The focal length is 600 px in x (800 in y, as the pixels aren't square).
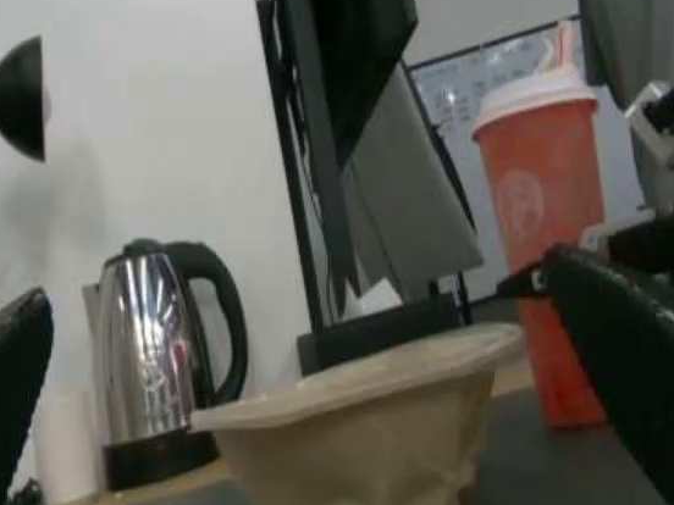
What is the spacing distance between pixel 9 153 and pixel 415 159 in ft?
4.248

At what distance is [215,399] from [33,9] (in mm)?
550

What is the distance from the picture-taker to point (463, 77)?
9.720 ft

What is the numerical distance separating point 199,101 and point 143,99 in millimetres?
88

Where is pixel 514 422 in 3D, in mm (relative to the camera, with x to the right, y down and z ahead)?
(146, 107, 534)

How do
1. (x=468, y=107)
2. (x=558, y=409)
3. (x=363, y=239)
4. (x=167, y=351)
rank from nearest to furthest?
(x=558, y=409)
(x=167, y=351)
(x=363, y=239)
(x=468, y=107)

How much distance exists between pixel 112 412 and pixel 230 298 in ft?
0.648

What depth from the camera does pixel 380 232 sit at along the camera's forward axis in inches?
84.05

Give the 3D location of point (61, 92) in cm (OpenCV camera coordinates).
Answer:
(-43.1, -18.9, 87.9)

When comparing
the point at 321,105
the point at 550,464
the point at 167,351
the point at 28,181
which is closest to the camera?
the point at 550,464

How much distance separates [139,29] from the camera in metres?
0.907

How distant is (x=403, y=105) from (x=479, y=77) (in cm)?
126.5

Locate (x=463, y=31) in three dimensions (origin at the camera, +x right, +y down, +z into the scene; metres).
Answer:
(0.663, -0.895, 3.326)

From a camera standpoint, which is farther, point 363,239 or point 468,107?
point 468,107

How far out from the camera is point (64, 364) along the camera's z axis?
849 millimetres

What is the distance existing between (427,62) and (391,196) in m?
1.175

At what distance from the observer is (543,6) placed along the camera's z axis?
3404 mm

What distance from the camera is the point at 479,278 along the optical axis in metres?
3.139

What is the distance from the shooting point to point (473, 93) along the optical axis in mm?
2965

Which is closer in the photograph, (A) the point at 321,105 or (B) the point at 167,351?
(B) the point at 167,351

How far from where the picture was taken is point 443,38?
3306 mm

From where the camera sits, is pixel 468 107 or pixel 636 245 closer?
pixel 636 245

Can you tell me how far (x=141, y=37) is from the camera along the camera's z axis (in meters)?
0.906
